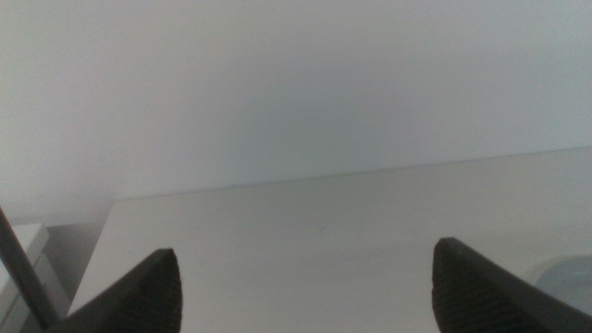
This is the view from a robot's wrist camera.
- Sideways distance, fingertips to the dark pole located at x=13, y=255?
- Left: 25.7 centimetres
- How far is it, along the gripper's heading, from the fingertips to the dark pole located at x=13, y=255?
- ~22.4 centimetres
